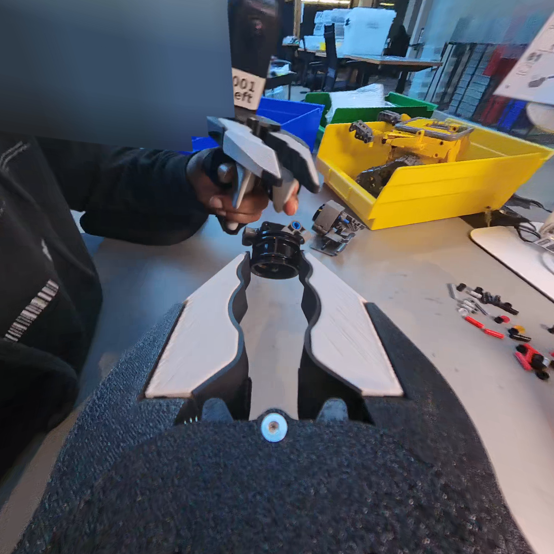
Q1. How far do you reckon the point at (271, 82) is from the big yellow bin near (434, 192)? (in centimetres) Number only.
A1. 205.0

Q2. How far do you reckon the grey desk near (389, 284) is from the point at (549, 433)? (in centimetres) Number only.
A2. 17.2

Q3. How far do you reckon the point at (310, 394) is from the small grey block build near (332, 224)? (in centimetres) Number only.
A3. 23.7

Q4. How far do you reckon the point at (144, 258) is from the point at (526, 286)? (in centimetres) Number only.
A4. 49.4

Q5. How far do you reckon the point at (406, 334) is from the point at (269, 253)? (in centimetres) Number only.
A5. 19.0

Q6. Which one's nearer, the big yellow bin near (434, 192) or the grey desk near (389, 284)?
A6. grey desk

